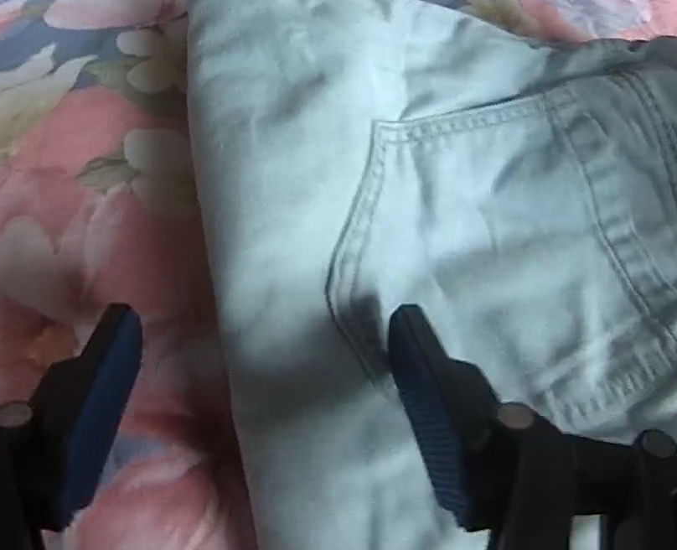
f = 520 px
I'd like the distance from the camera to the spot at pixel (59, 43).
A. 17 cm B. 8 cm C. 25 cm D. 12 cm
A
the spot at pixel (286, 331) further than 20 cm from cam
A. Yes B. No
B
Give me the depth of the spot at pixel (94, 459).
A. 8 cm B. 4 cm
A
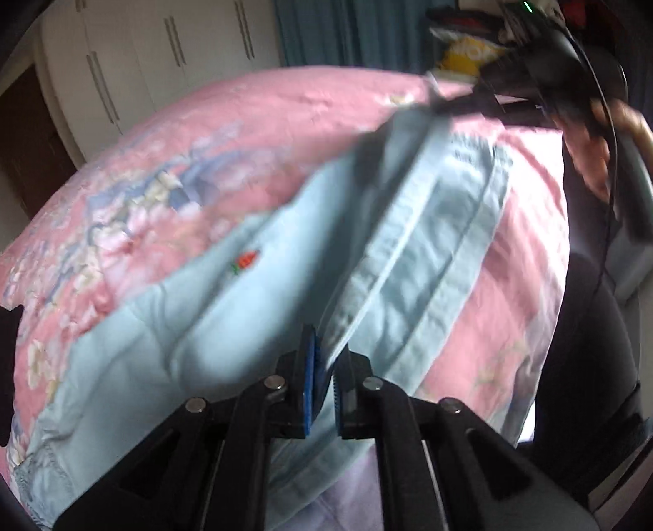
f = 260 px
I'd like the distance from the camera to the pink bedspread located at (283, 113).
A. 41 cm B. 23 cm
A
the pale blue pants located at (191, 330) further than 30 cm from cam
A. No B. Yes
A
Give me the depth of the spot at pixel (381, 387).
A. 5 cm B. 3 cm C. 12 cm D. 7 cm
D
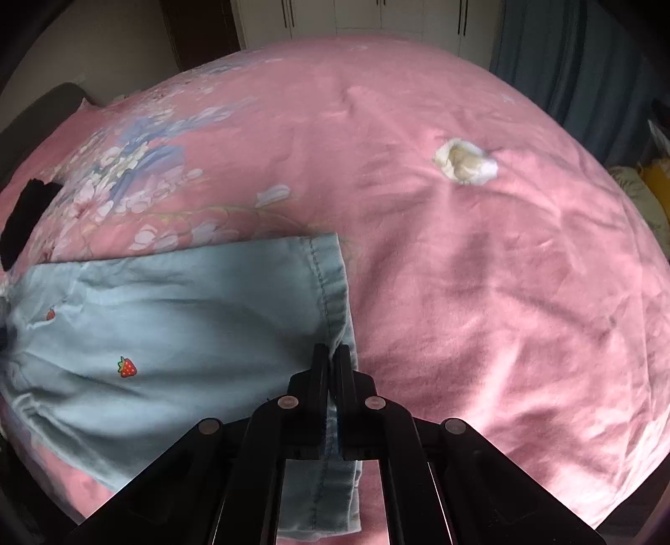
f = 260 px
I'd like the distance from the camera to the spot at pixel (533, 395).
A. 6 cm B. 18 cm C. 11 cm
C
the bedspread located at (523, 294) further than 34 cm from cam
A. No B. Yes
A
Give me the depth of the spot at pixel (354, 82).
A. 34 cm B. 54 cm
A
